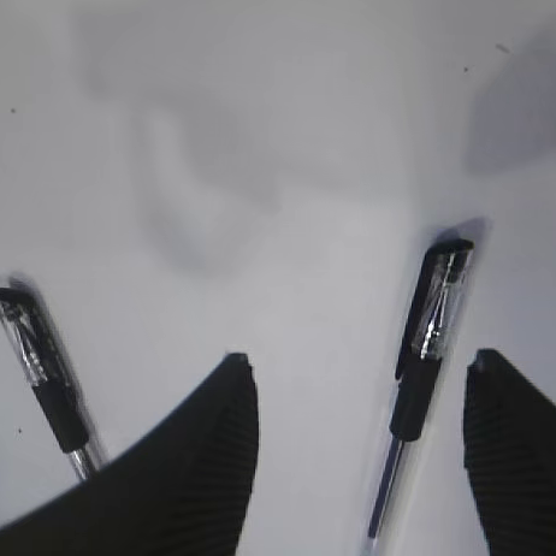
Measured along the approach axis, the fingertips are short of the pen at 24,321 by 9.4 cm.
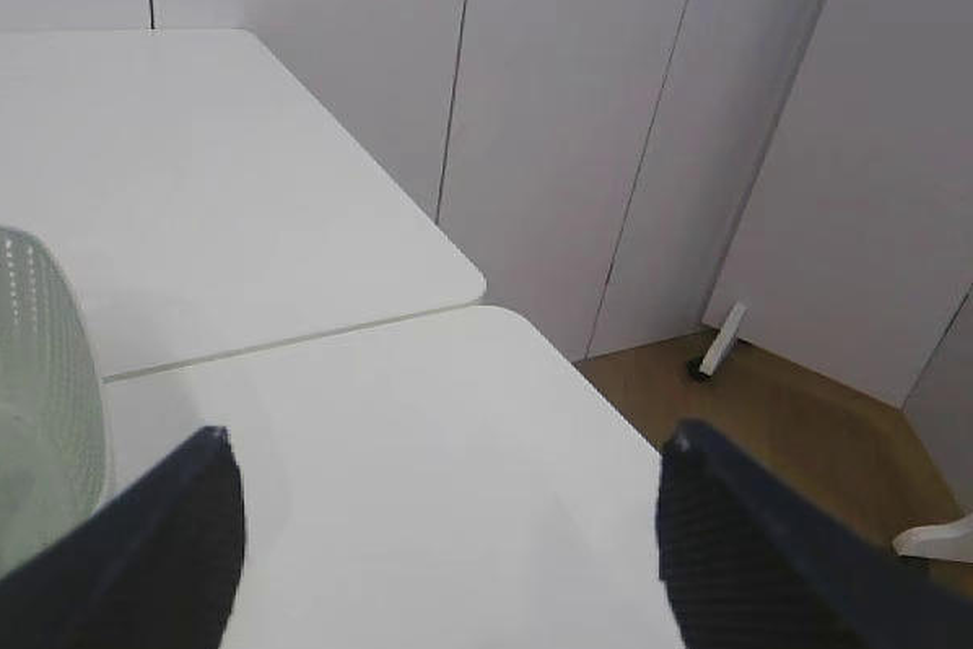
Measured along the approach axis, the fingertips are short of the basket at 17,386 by 24.3 cm.
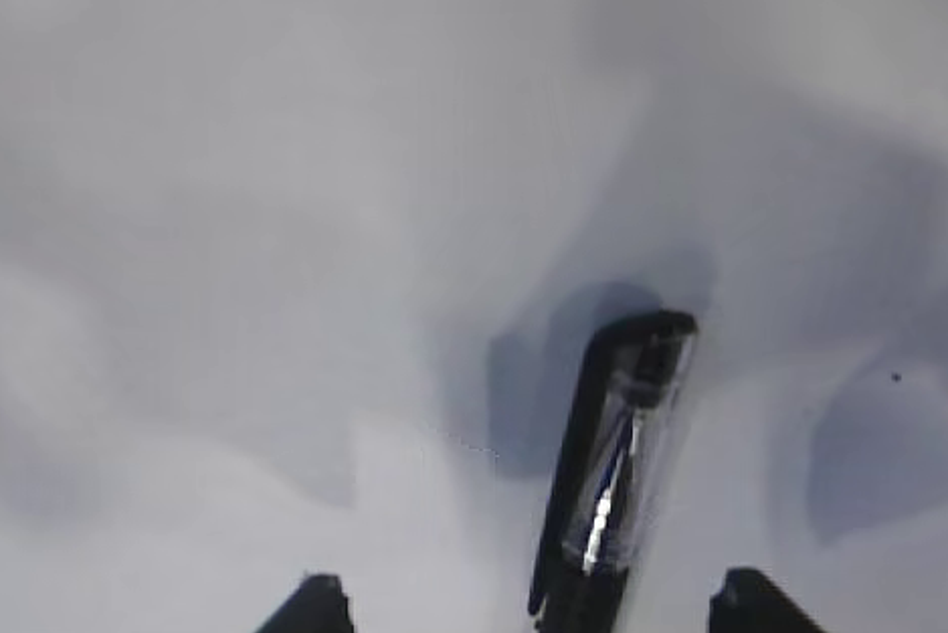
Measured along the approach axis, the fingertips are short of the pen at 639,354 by 1.5 cm.
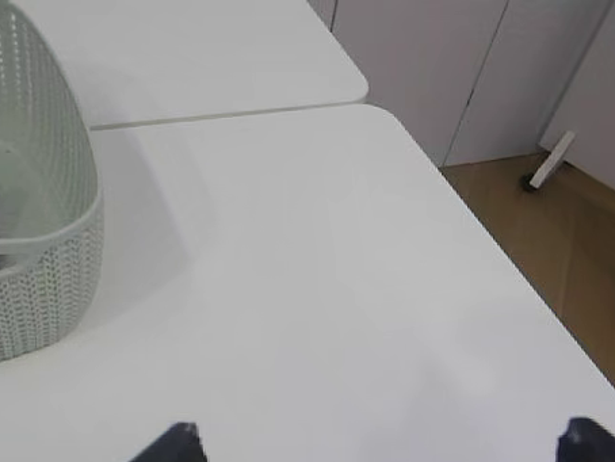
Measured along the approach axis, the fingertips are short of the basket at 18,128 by 34.2 cm.
